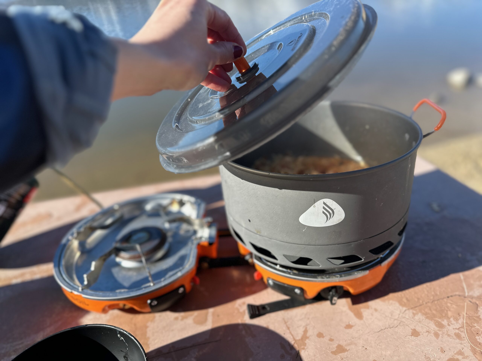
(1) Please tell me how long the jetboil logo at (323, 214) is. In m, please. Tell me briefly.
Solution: around 0.047 m
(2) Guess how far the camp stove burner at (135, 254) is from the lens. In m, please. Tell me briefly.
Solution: Looks like 0.552 m.
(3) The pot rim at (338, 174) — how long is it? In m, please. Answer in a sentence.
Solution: My estimate is 0.202 m.
